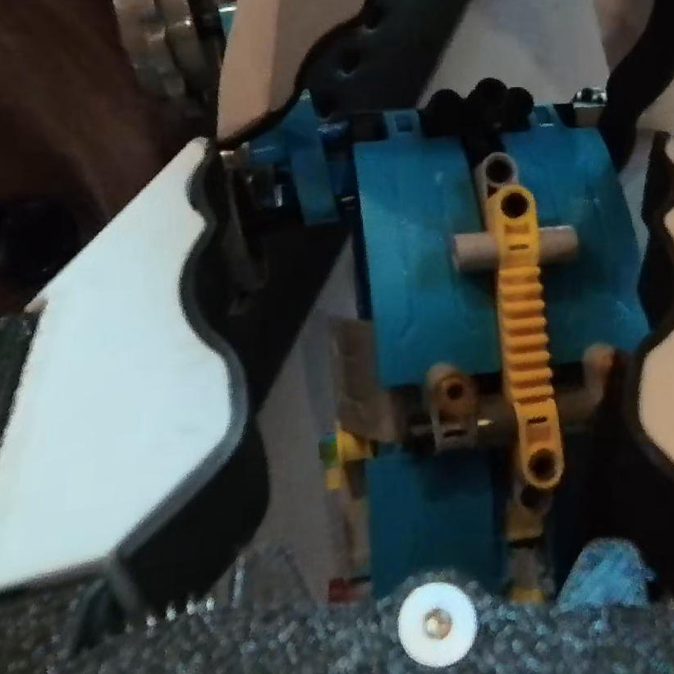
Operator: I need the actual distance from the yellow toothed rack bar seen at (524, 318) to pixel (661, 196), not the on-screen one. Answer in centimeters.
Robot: 3.4 cm.
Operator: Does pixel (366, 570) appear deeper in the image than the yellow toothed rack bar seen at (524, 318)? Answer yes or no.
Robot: Yes.
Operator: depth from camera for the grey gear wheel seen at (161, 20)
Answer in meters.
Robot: 0.137 m.
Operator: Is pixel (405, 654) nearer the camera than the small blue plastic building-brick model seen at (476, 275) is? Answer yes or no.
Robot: Yes.
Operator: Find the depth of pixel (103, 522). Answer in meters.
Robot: 0.072 m.
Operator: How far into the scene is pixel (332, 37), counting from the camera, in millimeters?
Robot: 119 mm.
